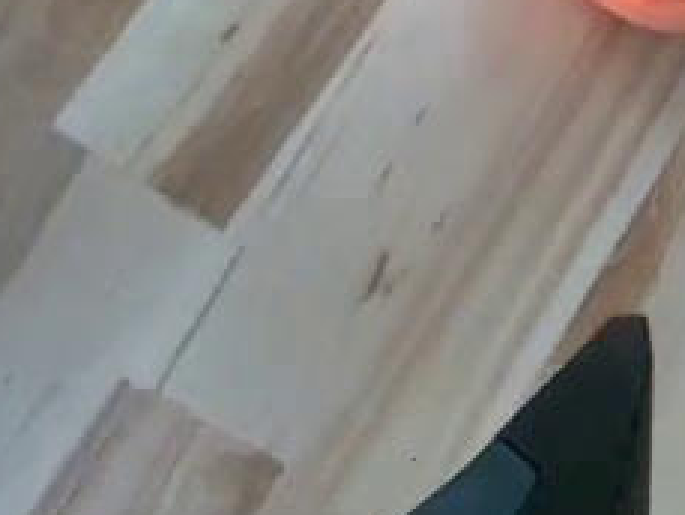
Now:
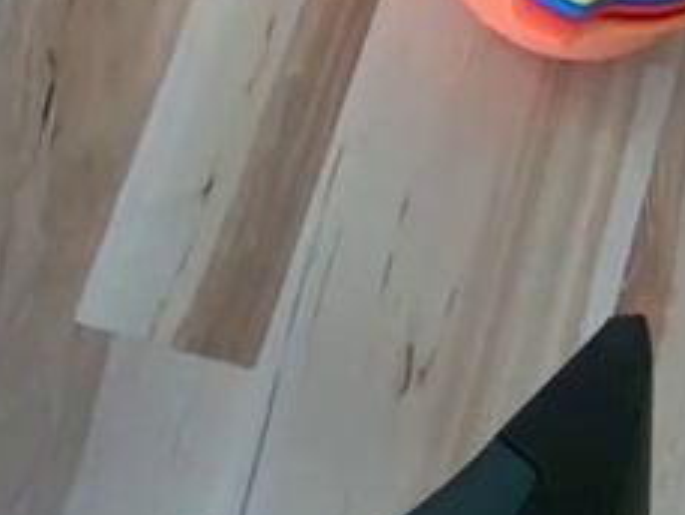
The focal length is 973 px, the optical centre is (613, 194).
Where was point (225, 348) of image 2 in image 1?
[199, 202]
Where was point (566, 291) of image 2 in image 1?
[556, 245]
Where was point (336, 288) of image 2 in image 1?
[329, 173]
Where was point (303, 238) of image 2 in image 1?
[312, 112]
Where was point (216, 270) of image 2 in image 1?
[215, 117]
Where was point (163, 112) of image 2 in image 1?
out of view
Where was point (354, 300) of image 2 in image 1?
[344, 191]
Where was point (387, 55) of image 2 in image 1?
out of view
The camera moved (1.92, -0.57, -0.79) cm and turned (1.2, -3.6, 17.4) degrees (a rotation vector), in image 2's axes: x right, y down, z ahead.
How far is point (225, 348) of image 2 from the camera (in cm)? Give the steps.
In image 1: (199, 202)
Lens distortion: small
With the camera's turn undone = (199, 202) rotated by (-1.2, 3.6, -17.4) degrees = (292, 333)
Parallax in x = 292 − 225 = 67 px
Pixels from centre = 292 − 613 = -321 px
Depth = (focal length × move right − pixels from centre × move ahead) / parallax = (973 × 1.92 − (-321) × (-0.79)) / 67 = (1868.16 − 253.59) / 67 = 1614.57 / 67 = 24.1 cm
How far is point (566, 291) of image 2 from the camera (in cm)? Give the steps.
In image 1: (556, 245)
Lens distortion: small
With the camera's turn undone = (556, 245) rotated by (-1.2, 3.6, -17.4) degrees = (637, 271)
Parallax in x = 637 − 566 = 71 px
Pixels from centre = 637 − 613 = 24 px
Depth = (focal length × move right − pixels from centre × move ahead) / parallax = (973 × 1.92 − 24 × (-0.79)) / 71 = (1868.16 − (-18.96)) / 71 = 1887.12 / 71 = 26.6 cm
